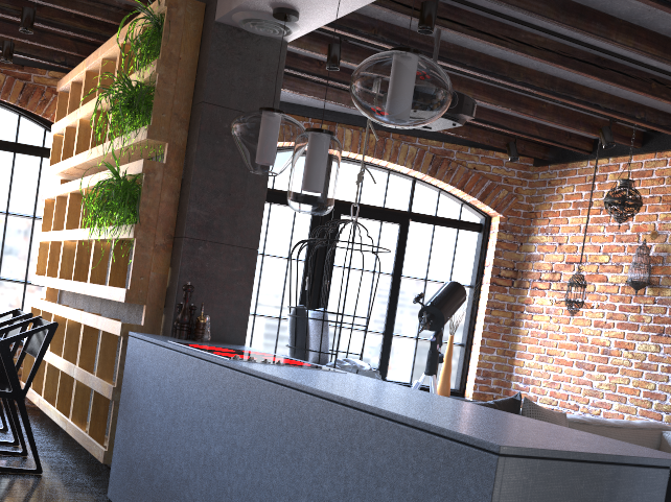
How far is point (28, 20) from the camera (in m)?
5.697
